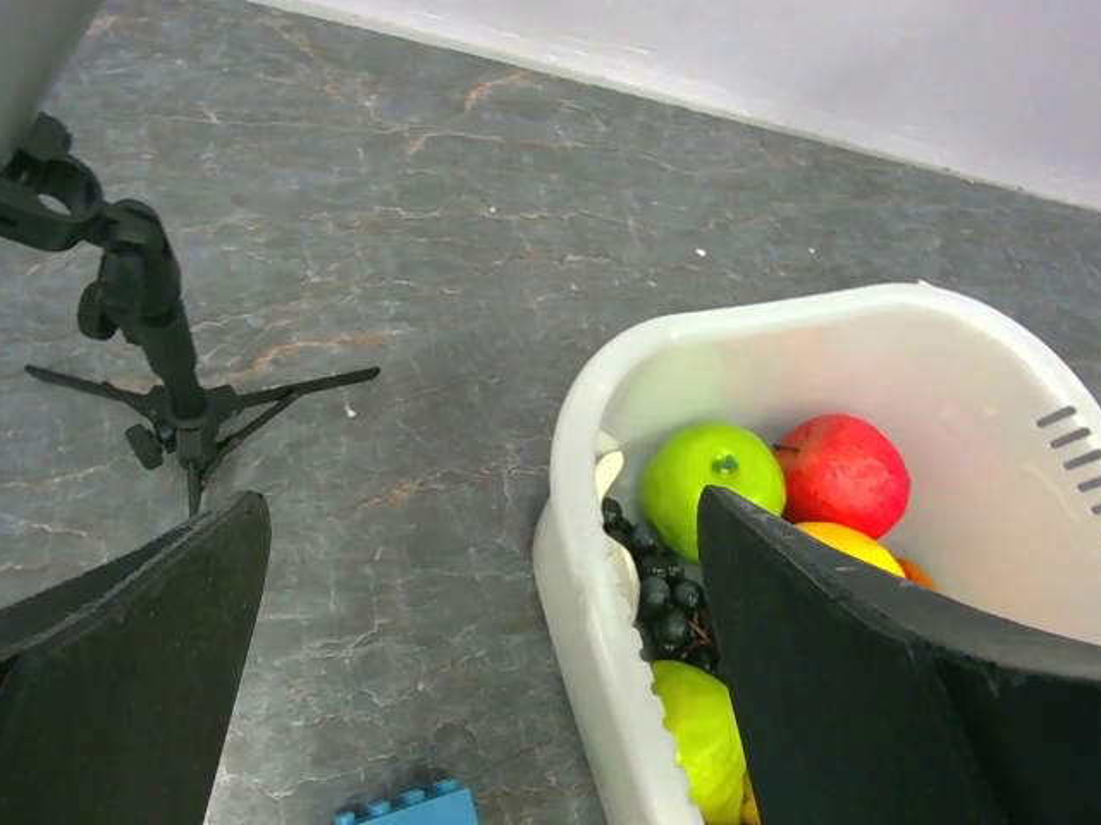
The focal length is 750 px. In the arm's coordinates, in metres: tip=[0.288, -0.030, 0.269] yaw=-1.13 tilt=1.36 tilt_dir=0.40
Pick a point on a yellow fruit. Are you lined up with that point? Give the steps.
Yellow fruit: at (694, 695)
Going straight down, the gripper lands at: (374, 682)
Error right in the image: about 0.143 m
Error up in the image: about -0.011 m
Image right, in the arm's axes = (cos(yaw), sin(yaw)) = (cos(-1.13), sin(-1.13)) = (0.427, -0.904)
Image up, in the arm's axes = (-sin(yaw), cos(yaw)) = (0.904, 0.427)
Move = error right * image right + error up * image up = 0.143 * (0.427, -0.904) + (-0.011) * (0.904, 0.427) = (0.051, -0.134) m
Target = tip + move = (0.288, -0.030) + (0.051, -0.134) = (0.339, -0.164) m
Length of the move = sqrt(0.051^2 + (-0.134)^2) = 0.143 m
Lined up (within 0.02 m)? 0.143 >= 0.02, so no
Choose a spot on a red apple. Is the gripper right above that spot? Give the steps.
Red apple: at (845, 471)
Going straight down, the gripper lands at: (374, 682)
Error right in the image: about 0.242 m
Error up in the image: about 0.105 m
Image right, in the arm's axes = (cos(yaw), sin(yaw)) = (cos(-1.13), sin(-1.13)) = (0.427, -0.904)
Image up, in the arm's axes = (-sin(yaw), cos(yaw)) = (0.904, 0.427)
Move = error right * image right + error up * image up = 0.242 * (0.427, -0.904) + 0.105 * (0.904, 0.427) = (0.198, -0.174) m
Target = tip + move = (0.288, -0.030) + (0.198, -0.174) = (0.486, -0.204) m
Length of the move = sqrt(0.198^2 + (-0.174)^2) = 0.264 m
Lined up (within 0.02 m)? 0.264 >= 0.02, so no
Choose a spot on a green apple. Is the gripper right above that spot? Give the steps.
Green apple: at (713, 454)
Going straight down, the gripper lands at: (374, 682)
Error right in the image: about 0.162 m
Error up in the image: about 0.107 m
Image right, in the arm's axes = (cos(yaw), sin(yaw)) = (cos(-1.13), sin(-1.13)) = (0.427, -0.904)
Image up, in the arm's axes = (-sin(yaw), cos(yaw)) = (0.904, 0.427)
Move = error right * image right + error up * image up = 0.162 * (0.427, -0.904) + 0.107 * (0.904, 0.427) = (0.166, -0.101) m
Target = tip + move = (0.288, -0.030) + (0.166, -0.101) = (0.454, -0.131) m
Length of the move = sqrt(0.166^2 + (-0.101)^2) = 0.194 m
Lined up (within 0.02 m)? 0.194 >= 0.02, so no
